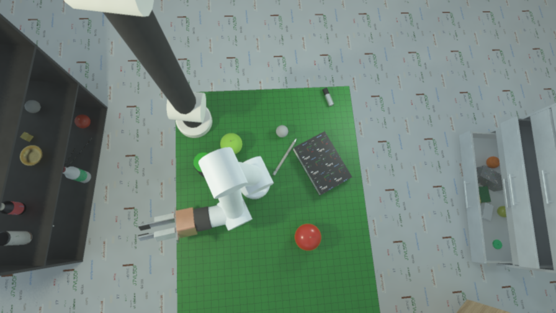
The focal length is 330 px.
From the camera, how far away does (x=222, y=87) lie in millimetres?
1928

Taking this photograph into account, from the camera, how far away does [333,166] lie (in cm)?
106.2

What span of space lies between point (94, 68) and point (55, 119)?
53.8 centimetres

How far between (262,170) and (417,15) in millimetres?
1864

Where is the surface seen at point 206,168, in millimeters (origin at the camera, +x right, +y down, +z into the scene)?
(-143, 24, 652)

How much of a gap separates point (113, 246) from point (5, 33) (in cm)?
104.5

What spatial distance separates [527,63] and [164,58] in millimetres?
2427

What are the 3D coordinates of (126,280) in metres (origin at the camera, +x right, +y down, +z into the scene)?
(-0.767, 0.626, 1.650)

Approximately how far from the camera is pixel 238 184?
2.111 feet

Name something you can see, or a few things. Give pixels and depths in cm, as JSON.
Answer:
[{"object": "battery", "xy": [327, 97], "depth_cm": 112.6}, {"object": "ball", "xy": [282, 131], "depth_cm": 106.2}, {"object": "pen", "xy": [284, 157], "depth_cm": 107.5}, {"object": "book", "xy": [322, 163], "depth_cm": 106.2}]

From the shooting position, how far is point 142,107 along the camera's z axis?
186.2cm

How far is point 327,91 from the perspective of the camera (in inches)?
44.47

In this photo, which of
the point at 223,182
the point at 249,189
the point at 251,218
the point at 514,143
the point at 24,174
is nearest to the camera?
the point at 223,182

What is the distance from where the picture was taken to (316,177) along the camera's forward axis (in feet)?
3.444

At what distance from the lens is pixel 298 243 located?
0.971 m

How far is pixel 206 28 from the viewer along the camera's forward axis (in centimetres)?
200.6

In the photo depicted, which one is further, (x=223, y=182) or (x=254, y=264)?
(x=254, y=264)

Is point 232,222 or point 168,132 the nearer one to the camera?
point 232,222
